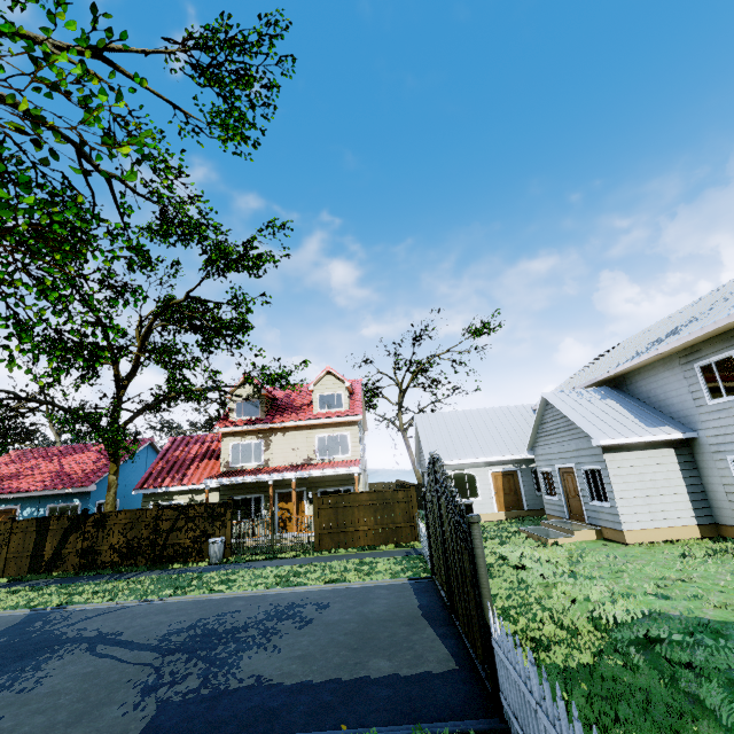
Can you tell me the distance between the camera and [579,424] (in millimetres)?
13680

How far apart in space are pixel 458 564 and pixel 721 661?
12.1 ft

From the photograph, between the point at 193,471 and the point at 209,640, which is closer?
the point at 209,640

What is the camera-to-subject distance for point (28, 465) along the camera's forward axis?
24.4 m

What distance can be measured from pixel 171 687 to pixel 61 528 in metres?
15.0

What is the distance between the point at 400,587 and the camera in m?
10.5

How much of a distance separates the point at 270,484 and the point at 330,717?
14553 mm

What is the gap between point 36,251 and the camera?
1102 centimetres

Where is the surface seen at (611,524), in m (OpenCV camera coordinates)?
(8.50, 5.48, 12.74)

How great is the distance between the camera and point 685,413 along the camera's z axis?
12.9 metres

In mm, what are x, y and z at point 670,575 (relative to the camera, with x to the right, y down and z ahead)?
(7103, 4874, 8594)

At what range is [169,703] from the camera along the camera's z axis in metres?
5.66

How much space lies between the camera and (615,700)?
15.4 ft

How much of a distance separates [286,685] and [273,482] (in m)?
15.3

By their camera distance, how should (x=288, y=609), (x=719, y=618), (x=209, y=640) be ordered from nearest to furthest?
(x=719, y=618)
(x=209, y=640)
(x=288, y=609)

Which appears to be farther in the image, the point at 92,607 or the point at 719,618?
the point at 92,607

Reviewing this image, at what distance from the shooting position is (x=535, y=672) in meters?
3.39

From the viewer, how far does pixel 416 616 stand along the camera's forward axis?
27.1 feet

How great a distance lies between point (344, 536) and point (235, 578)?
15.8 feet

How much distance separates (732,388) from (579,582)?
780 centimetres

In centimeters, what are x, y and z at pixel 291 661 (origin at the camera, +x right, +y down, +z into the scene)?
(-137, 535, 668)

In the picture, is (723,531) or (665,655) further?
(723,531)

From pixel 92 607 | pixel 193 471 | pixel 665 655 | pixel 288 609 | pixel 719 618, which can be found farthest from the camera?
pixel 193 471
